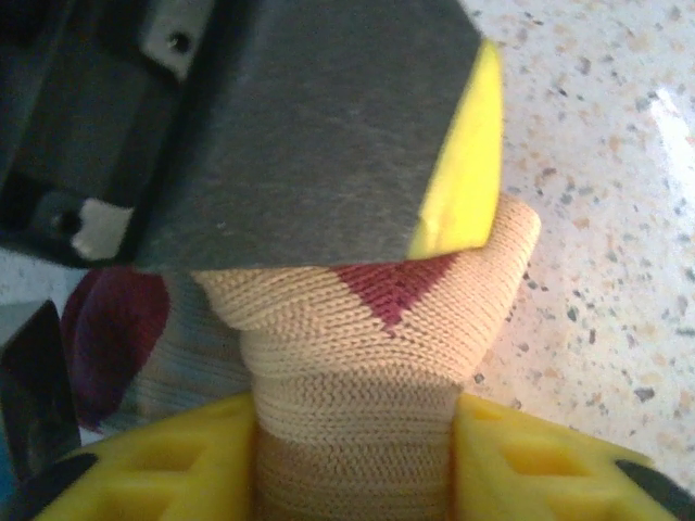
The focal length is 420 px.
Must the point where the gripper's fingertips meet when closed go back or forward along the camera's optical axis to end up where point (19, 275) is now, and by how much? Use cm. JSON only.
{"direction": "forward", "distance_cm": 8.5}

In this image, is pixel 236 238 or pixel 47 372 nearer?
pixel 236 238

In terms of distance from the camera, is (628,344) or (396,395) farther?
(628,344)

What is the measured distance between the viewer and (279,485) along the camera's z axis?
0.072 meters

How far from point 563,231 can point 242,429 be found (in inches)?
3.38

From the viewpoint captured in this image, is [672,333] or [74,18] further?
[672,333]

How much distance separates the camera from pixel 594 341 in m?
0.097

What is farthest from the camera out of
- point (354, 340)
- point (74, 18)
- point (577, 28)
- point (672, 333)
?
point (577, 28)

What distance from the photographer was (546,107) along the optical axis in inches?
4.38

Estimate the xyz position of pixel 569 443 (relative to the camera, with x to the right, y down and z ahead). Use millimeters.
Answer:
(36, 29, 67)

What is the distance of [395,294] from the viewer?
0.071 meters

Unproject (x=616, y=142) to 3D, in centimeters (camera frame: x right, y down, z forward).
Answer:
(6.6, -2.9, 10.3)

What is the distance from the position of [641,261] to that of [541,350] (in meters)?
0.030

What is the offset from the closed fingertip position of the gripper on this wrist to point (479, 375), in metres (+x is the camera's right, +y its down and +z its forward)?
(0.031, -0.006, 0.011)

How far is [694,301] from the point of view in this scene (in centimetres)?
9.1

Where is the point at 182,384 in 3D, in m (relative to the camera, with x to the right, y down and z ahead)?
(-0.039, 0.029, 0.099)

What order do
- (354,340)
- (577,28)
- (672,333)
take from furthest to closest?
1. (577,28)
2. (672,333)
3. (354,340)

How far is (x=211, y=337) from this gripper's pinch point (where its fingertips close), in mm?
37

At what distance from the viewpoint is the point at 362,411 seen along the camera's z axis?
6.9 centimetres

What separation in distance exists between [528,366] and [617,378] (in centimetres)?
1.9

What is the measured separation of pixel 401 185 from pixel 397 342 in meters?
0.027

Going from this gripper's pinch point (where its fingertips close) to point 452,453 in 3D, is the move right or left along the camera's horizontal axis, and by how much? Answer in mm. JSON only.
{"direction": "right", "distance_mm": 18}

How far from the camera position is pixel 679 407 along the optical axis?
0.291 ft

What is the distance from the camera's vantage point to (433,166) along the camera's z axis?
0.063 m

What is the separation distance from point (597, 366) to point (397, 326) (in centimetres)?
5.6

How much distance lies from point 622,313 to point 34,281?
0.208m

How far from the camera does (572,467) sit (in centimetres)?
6.4
